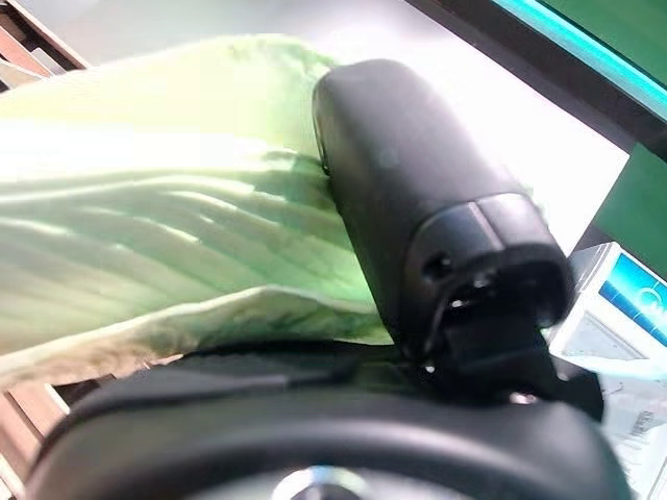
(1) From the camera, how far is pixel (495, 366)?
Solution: The camera is 4.9 centimeters from pixel (495, 366).
